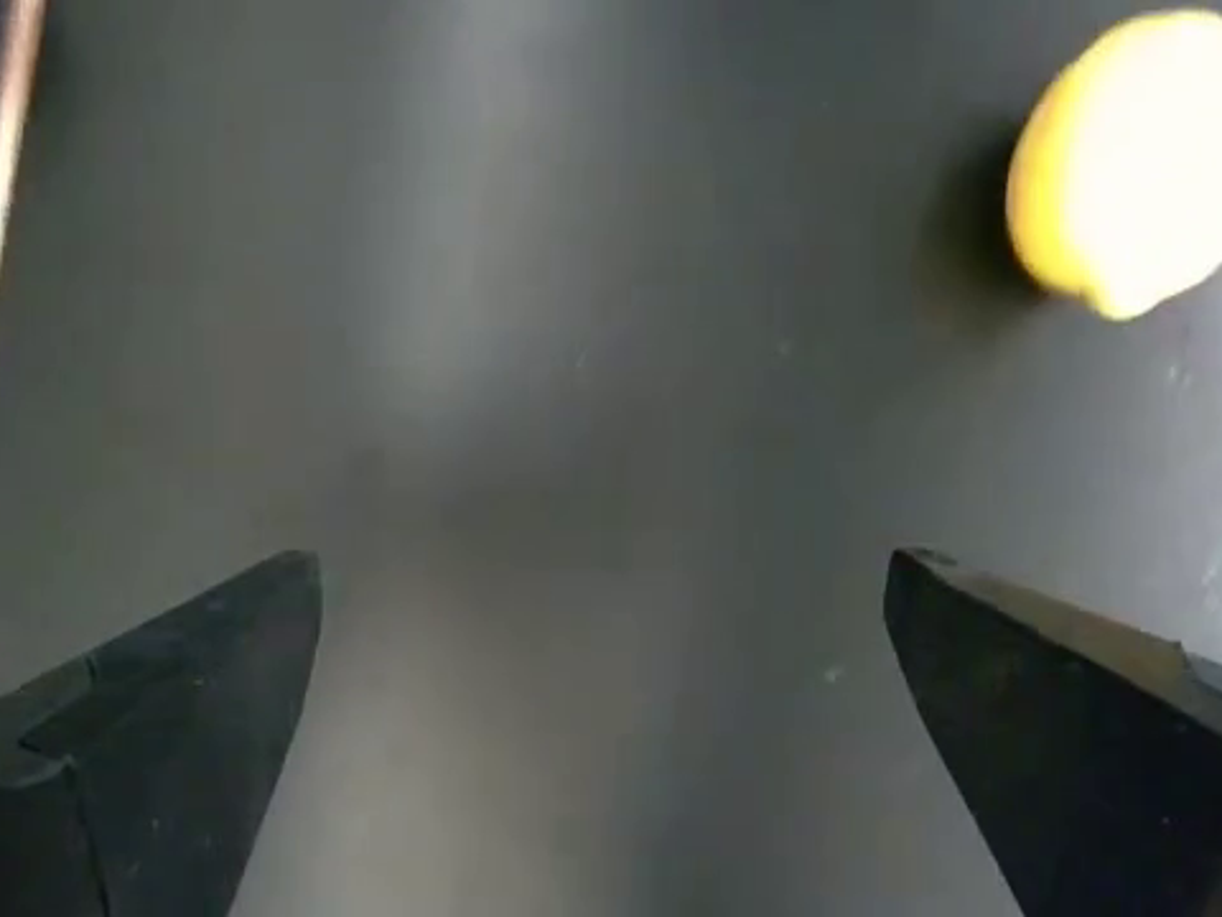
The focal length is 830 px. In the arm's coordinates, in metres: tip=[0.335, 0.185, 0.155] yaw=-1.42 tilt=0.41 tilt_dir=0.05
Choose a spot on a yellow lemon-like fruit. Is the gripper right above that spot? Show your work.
Yellow lemon-like fruit: at (1144, 161)
Going straight down, the gripper lands at: (554, 543)
Offset right in the picture: about 0.165 m
Offset up in the picture: about 0.109 m
Picture right, in the arm's axes = (cos(yaw), sin(yaw)) = (cos(-1.42), sin(-1.42)) = (0.150, -0.989)
Picture up, in the arm's axes = (-sin(yaw), cos(yaw)) = (0.989, 0.150)
Move = offset right * picture right + offset up * picture up = 0.165 * (0.150, -0.989) + 0.109 * (0.989, 0.150) = (0.133, -0.147) m
Goal = tip + move = (0.335, 0.185) + (0.133, -0.147) = (0.468, 0.038) m
Distance to move = sqrt(0.133^2 + (-0.147)^2) = 0.198 m
Lined up (within 0.02 m)? 0.198 >= 0.02, so no
